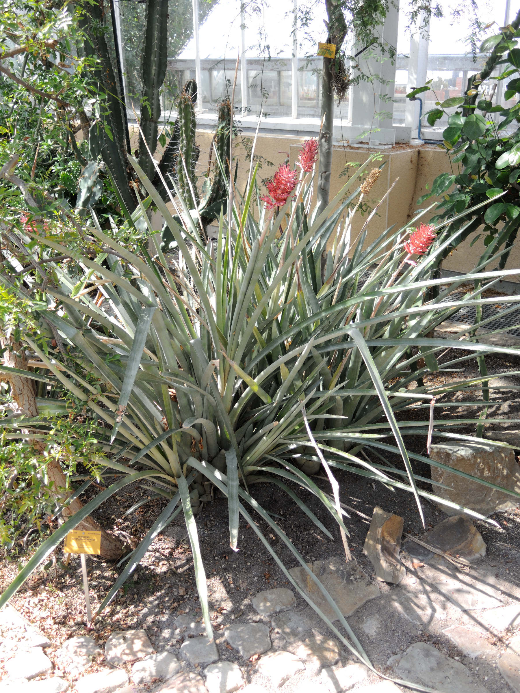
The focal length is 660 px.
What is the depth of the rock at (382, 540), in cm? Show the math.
Endpoints: (378, 506), (382, 580)
True span ≈ 24.6 cm
Span in the image = √((382 - 378)² + (580 - 506)²) = 74 px
Distance = focal length · true span / span in the image = 660 · 24.6 / 74 = 219.4 cm
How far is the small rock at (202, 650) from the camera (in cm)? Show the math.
Endpoints: (180, 650), (217, 650)
True span ≈ 10.4 cm
Span in the image = 217 - 180 = 37 px
Distance = focal length · true span / span in the image = 660 · 10.4 / 37 = 185.5 cm
